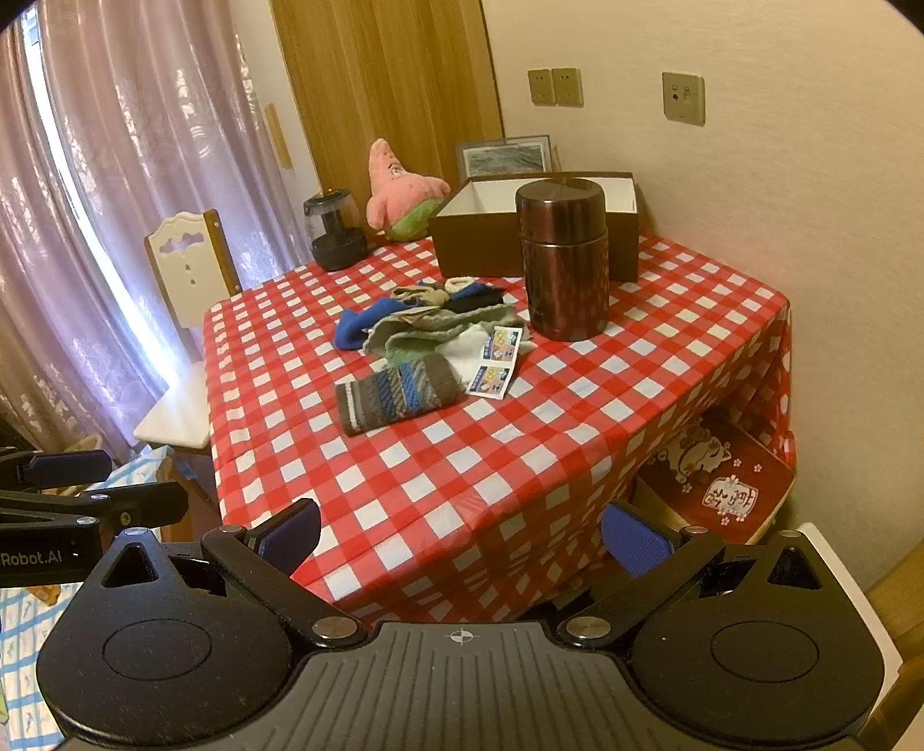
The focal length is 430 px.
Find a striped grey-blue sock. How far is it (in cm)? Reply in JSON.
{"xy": [399, 393], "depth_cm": 50.7}
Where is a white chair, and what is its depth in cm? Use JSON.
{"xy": [185, 347], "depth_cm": 142.2}
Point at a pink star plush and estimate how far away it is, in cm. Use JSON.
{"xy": [402, 191], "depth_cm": 83.4}
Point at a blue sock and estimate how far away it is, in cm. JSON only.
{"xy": [353, 330], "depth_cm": 61.3}
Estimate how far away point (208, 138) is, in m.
1.227
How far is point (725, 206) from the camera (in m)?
0.580
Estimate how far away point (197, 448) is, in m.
1.061
